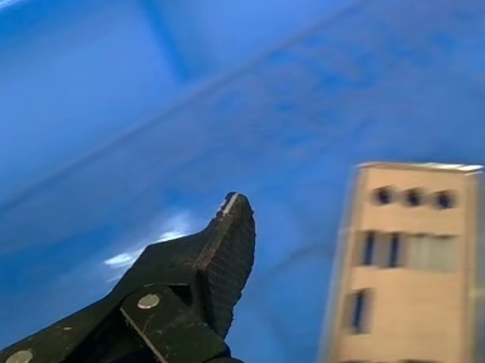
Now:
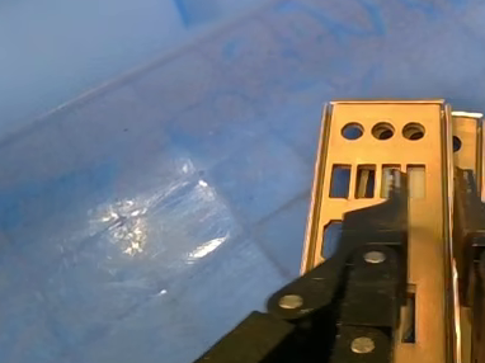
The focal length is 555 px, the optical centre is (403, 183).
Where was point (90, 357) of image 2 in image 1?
out of view
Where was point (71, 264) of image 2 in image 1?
hidden
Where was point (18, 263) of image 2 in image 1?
[18, 332]
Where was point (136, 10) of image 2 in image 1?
[131, 72]
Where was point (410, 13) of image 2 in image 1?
[402, 61]
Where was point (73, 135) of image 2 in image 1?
[71, 197]
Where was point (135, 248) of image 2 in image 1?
hidden
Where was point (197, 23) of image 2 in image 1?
[192, 79]
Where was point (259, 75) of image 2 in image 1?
[254, 130]
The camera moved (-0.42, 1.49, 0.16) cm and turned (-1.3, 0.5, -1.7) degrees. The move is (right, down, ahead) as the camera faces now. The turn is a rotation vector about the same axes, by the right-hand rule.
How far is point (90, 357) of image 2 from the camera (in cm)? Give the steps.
Same point in image 1: out of view, so can't triangulate
Estimated depth ≈ 15.8 cm
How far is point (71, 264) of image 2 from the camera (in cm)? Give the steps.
Same point in image 1: hidden, so can't triangulate
Estimated depth ≈ 17.5 cm
